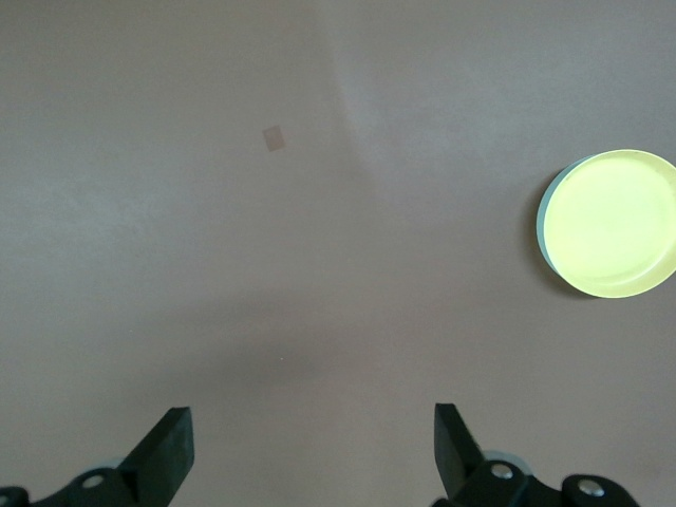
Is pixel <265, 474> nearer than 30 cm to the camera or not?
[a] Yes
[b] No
b
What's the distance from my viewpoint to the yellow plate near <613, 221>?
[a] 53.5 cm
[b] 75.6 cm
a
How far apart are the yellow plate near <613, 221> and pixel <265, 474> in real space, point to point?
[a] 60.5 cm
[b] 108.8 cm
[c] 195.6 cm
a
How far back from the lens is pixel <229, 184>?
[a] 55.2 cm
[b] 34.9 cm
a
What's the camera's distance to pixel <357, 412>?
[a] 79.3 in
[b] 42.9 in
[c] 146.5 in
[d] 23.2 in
d
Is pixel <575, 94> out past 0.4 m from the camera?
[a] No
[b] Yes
b
